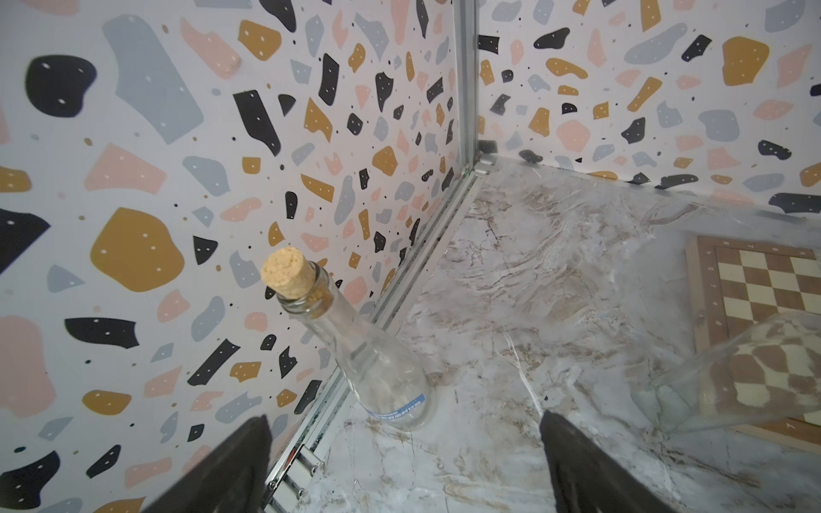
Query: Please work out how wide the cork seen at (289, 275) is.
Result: That'd be about 2.4 centimetres.
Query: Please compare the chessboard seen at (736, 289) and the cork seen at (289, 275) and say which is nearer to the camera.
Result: Going with the cork.
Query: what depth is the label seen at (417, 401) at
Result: About 28.0 centimetres from the camera.
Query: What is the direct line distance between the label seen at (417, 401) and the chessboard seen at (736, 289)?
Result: Best guess: 43.6 centimetres.
